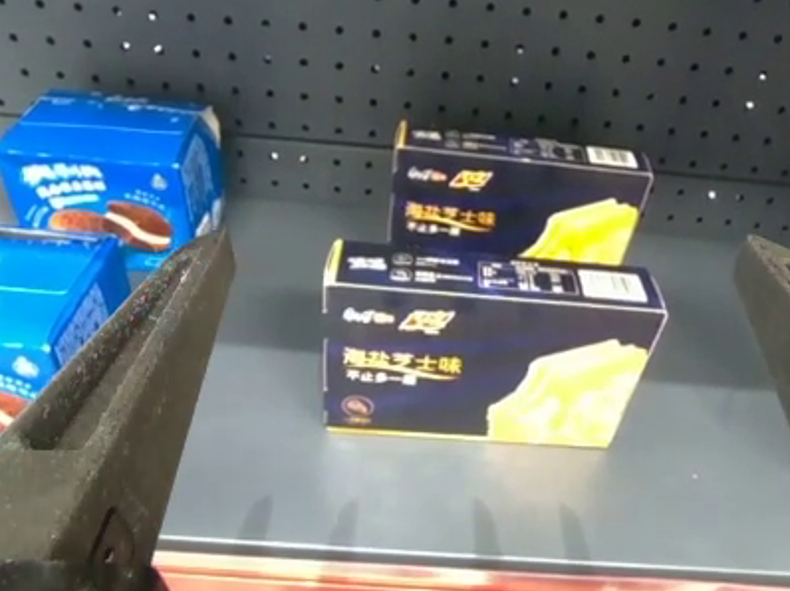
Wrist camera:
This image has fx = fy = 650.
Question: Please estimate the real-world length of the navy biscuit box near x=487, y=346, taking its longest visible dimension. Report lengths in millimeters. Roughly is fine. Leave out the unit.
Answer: 158

